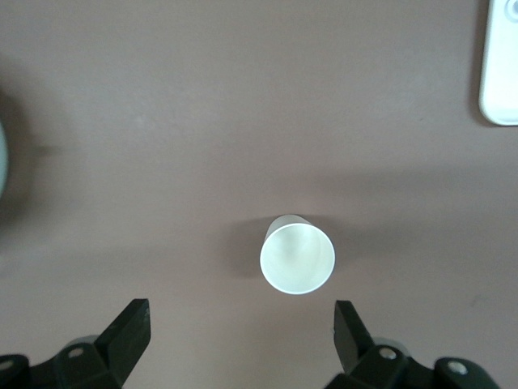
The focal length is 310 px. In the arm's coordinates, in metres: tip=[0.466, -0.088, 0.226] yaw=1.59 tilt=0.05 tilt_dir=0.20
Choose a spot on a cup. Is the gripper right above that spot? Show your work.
Cup: pixel (297, 253)
Where the gripper would land: (251, 221)
Offset right in the image ≈ 0.057 m
Offset up in the image ≈ -0.044 m
Image right, in the arm's axes = (cos(yaw), sin(yaw)) = (cos(1.59), sin(1.59)) = (-0.019, 1.000)
Image up, in the arm's axes = (-sin(yaw), cos(yaw)) = (-1.000, -0.019)
Move = offset right * image right + offset up * image up = 0.057 * (-0.019, 1.000) + (-0.044) * (-1.000, -0.019) = (0.043, 0.058) m
New position = tip + move = (0.466, -0.088) + (0.043, 0.058) = (0.509, -0.030) m
Distance to move = sqrt(0.043^2 + 0.058^2) = 0.072 m
Lined up (within 0.02 m)? 0.072 >= 0.02, so no
